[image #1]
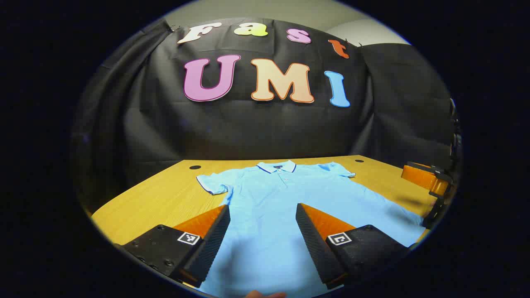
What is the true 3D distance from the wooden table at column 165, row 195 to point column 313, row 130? Roughly 28.1 in.
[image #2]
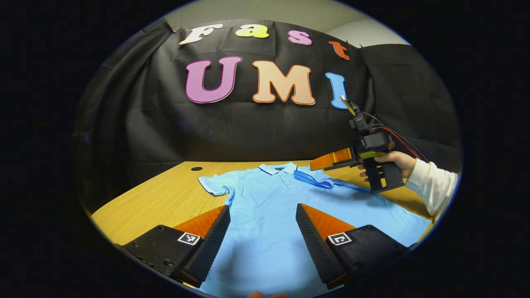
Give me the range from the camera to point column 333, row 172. The depth is 18.6 in.
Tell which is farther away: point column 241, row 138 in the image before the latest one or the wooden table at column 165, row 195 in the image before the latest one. Point column 241, row 138 in the image before the latest one lies farther out.
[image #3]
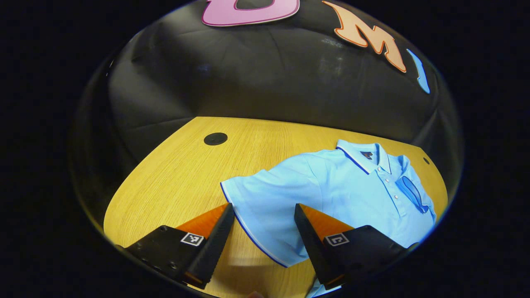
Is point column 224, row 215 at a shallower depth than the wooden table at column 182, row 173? yep
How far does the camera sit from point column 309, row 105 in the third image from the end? Depth: 24.8 in.
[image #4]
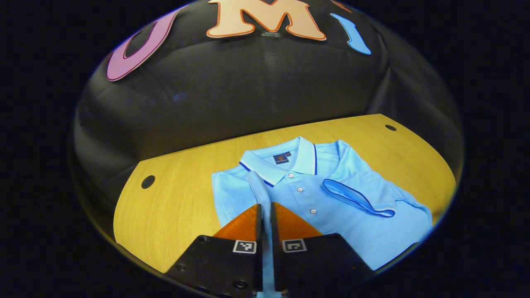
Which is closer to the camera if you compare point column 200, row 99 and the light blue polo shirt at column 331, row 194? the light blue polo shirt at column 331, row 194
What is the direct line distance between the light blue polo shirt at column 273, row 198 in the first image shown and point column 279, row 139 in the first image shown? Looks like 16.6 in.
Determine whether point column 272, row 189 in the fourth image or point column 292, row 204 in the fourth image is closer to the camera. Point column 292, row 204 in the fourth image, it seems.
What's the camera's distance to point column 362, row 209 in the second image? The camera is 8.0 in from point column 362, row 209 in the second image.
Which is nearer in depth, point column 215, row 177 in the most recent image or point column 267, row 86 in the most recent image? Going with point column 215, row 177 in the most recent image.
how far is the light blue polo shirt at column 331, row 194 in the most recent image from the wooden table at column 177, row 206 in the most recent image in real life Straight line: 10.3 in.
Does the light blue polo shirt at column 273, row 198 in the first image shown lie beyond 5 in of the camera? yep
